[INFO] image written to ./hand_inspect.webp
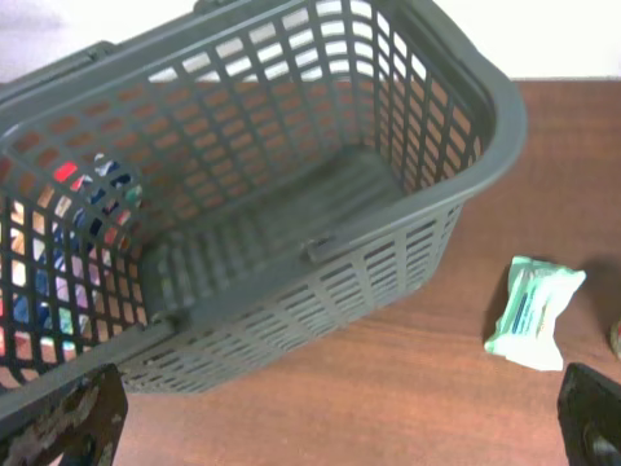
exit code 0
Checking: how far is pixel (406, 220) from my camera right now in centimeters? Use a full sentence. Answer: In this image, the depth of pixel (406, 220) is roughly 24.9 cm.
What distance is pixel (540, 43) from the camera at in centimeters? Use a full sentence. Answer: The photo places pixel (540, 43) at a depth of 56.5 cm.
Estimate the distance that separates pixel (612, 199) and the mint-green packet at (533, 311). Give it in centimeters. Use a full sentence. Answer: The Euclidean distance from pixel (612, 199) to the mint-green packet at (533, 311) measures 20.9 cm.
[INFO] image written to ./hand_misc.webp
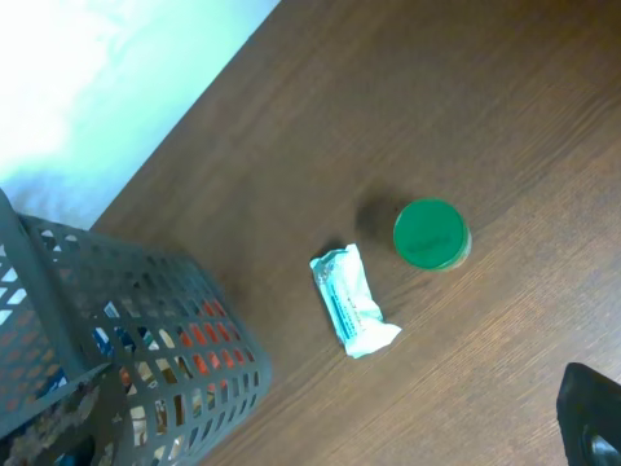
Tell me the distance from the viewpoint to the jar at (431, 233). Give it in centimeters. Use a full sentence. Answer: The depth of the jar at (431, 233) is 38.1 cm.
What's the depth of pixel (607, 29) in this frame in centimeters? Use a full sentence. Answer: Looking through the camera, pixel (607, 29) is about 40.9 cm away.
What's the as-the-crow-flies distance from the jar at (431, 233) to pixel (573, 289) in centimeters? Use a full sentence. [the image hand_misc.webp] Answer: The vector from the jar at (431, 233) to pixel (573, 289) has a length of 16.1 cm.
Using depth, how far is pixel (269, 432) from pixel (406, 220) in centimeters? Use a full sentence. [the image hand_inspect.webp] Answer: Measured in 3D, the distance from pixel (269, 432) to pixel (406, 220) is 34.4 cm.
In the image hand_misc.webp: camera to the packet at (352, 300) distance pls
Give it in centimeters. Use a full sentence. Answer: The distance from the camera to the packet at (352, 300) comes out to 45.0 cm.
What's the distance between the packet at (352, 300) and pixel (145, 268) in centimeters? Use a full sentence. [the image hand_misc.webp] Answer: Measured point to point, the packet at (352, 300) and pixel (145, 268) are 22.2 cm apart.
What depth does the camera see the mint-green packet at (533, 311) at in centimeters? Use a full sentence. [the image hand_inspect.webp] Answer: The camera depth at the mint-green packet at (533, 311) is 42.9 cm.
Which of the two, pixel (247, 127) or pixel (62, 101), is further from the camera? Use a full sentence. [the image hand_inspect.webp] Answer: Of the two, pixel (247, 127) and pixel (62, 101), the farther is pixel (247, 127).
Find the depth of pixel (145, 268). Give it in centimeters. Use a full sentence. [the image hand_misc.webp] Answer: The camera is separated from pixel (145, 268) by 45.8 cm.
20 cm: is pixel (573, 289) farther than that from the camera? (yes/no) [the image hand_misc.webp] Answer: Yes.
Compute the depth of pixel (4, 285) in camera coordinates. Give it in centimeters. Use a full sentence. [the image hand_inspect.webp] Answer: Measured from the camera, pixel (4, 285) is 36.8 cm away.
